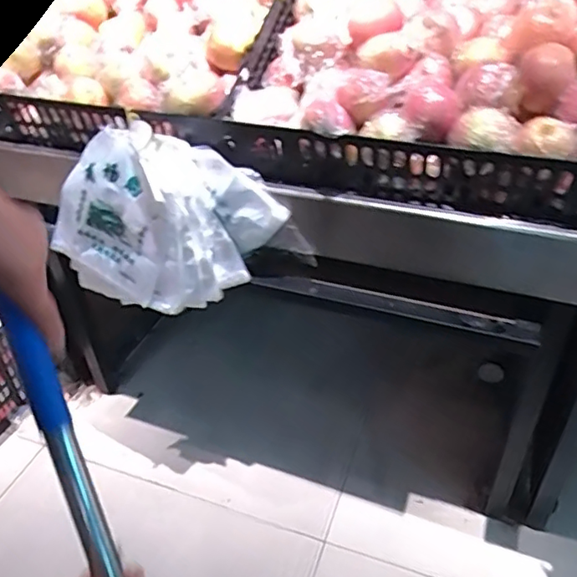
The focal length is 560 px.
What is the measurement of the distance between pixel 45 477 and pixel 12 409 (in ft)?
0.719

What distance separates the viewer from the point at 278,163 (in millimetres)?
974

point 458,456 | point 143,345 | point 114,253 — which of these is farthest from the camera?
point 143,345

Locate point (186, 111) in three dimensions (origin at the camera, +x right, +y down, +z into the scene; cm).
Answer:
(-18.2, -31.7, 99.5)

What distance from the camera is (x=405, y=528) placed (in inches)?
52.59

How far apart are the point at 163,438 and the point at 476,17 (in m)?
1.296

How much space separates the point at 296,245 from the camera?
103.6cm

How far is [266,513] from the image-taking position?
4.539 ft

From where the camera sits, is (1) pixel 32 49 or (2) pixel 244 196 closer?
(2) pixel 244 196

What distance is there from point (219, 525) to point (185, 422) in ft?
1.253

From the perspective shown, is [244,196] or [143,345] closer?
[244,196]

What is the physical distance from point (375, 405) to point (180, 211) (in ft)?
2.918

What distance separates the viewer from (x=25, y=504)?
5.144ft

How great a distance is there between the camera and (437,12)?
91.8 centimetres

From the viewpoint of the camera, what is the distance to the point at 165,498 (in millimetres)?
1412

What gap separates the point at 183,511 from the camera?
1.385 m

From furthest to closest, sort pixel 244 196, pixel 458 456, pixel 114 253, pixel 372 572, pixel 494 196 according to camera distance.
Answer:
pixel 458 456 > pixel 372 572 > pixel 114 253 > pixel 244 196 > pixel 494 196

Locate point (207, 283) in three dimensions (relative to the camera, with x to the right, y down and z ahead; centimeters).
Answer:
(-15.8, -0.9, 109.1)

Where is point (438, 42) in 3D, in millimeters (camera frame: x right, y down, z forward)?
(249, -409, 923)

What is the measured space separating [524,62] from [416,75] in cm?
16.8

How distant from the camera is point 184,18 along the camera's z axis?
123.1 cm

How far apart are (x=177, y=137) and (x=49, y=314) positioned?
24.06 inches
